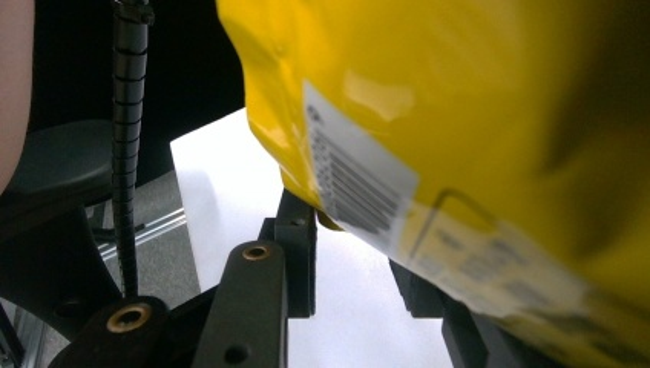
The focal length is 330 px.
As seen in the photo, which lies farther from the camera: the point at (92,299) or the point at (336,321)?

The point at (92,299)

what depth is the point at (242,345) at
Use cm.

Approximately 5.2 cm

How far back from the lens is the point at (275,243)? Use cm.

Approximately 8.0 cm

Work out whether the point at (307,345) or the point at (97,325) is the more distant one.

The point at (307,345)

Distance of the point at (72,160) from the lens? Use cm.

Approximately 22.2 cm

